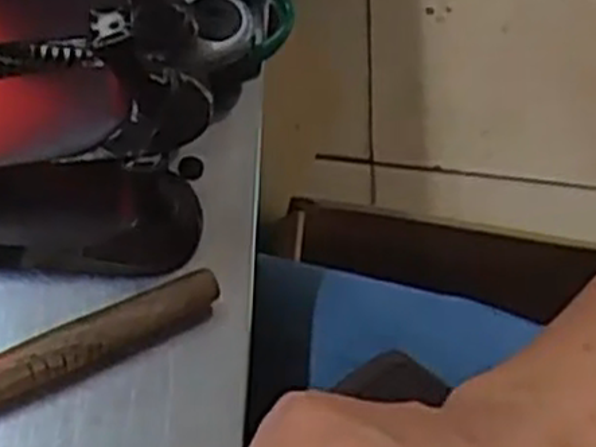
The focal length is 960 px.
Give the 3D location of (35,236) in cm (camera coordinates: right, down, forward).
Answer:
(-9.7, 0.5, 34.4)

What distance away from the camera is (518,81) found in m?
1.683

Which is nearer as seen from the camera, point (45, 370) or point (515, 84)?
point (45, 370)

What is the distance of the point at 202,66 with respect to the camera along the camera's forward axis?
39.1cm

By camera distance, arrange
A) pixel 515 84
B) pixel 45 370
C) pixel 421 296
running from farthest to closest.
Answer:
pixel 515 84
pixel 421 296
pixel 45 370

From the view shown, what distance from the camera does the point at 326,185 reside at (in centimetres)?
143.2

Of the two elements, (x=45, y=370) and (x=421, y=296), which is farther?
(x=421, y=296)

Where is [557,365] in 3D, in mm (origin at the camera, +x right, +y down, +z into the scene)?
(75, 41, 292)

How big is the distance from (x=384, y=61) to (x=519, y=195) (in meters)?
0.315

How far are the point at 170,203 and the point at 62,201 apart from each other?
45mm

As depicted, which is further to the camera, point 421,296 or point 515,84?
point 515,84

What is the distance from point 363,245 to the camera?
1.052 metres

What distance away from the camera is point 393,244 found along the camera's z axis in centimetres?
105.5

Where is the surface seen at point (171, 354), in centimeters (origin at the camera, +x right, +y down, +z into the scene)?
(-4.7, 4.8, 35.0)

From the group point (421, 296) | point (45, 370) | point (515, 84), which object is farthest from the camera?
point (515, 84)

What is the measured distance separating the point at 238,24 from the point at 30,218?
12.4 centimetres

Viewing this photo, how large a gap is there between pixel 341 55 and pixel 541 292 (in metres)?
0.629

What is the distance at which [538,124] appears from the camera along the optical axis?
1.713 m

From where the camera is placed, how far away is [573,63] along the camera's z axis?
67.47 inches

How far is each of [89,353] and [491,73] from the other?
143.1cm

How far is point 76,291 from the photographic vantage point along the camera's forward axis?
36.3 centimetres

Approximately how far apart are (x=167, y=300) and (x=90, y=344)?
0.032 metres

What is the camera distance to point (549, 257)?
3.538ft
